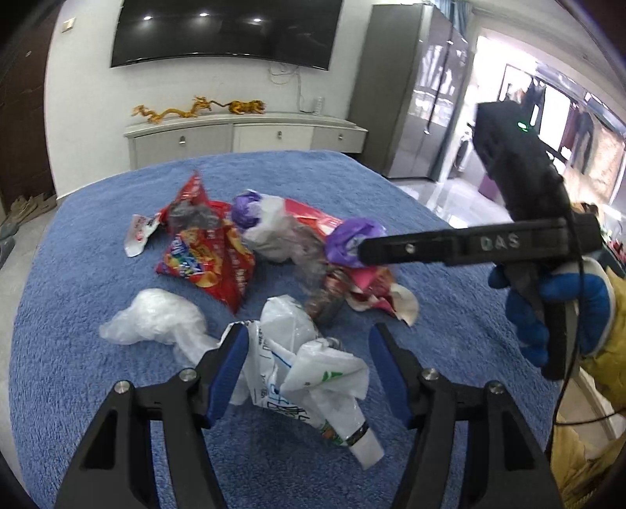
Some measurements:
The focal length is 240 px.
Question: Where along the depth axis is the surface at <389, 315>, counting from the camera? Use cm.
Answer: approx. 18.6cm

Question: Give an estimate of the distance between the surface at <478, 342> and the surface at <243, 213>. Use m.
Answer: approx. 0.242m

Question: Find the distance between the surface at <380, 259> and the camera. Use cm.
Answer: approx. 13.8cm

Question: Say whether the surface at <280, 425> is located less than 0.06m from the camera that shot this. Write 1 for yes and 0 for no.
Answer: 0

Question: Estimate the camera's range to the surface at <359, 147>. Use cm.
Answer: approx. 192.1cm

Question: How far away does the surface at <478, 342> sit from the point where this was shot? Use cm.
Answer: approx. 17.6cm

